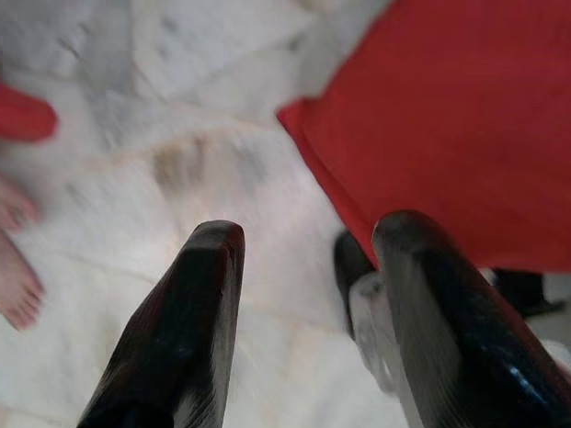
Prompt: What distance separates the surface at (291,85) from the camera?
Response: 636 mm

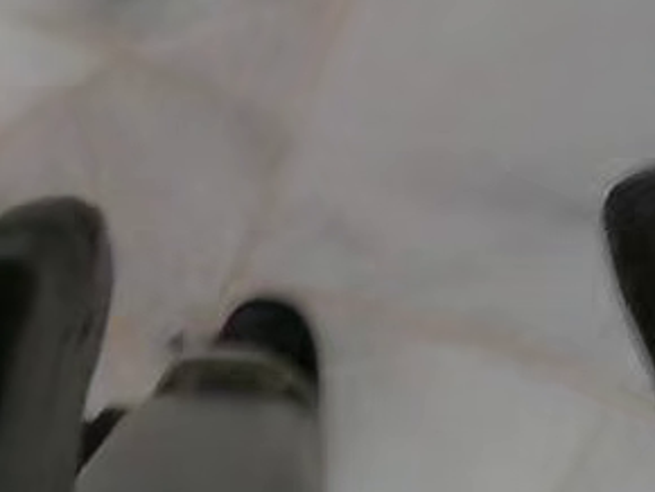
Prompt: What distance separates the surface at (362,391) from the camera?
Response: 650 mm

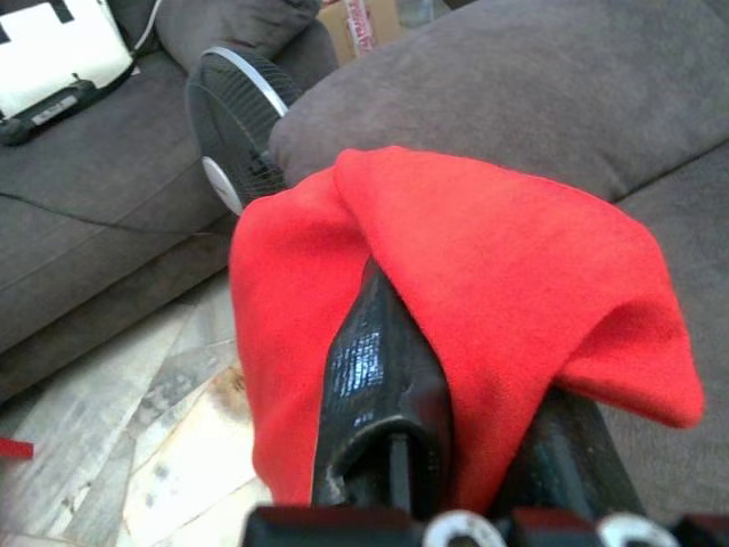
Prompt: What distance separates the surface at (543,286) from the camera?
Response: 56 mm

